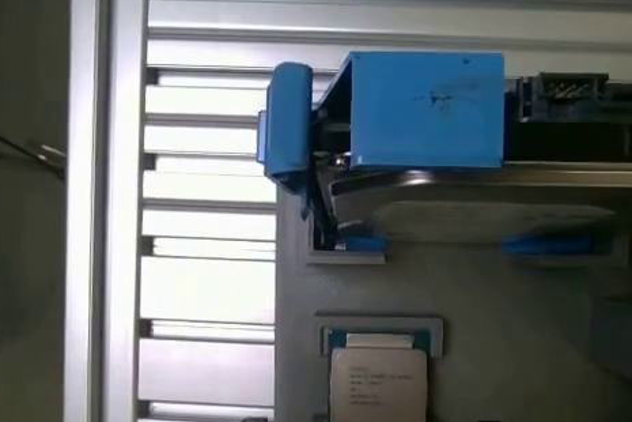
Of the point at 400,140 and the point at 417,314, the point at 417,314 is lower.
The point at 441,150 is 15.9 cm above the work surface.
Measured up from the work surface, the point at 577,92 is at 15.2 cm.
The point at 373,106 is 15.8 cm above the work surface.
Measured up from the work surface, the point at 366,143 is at 15.9 cm.
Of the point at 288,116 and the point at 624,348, the point at 624,348 is lower.
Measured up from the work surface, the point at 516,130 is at 15.2 cm.
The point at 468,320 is 0.0 cm above the work surface.
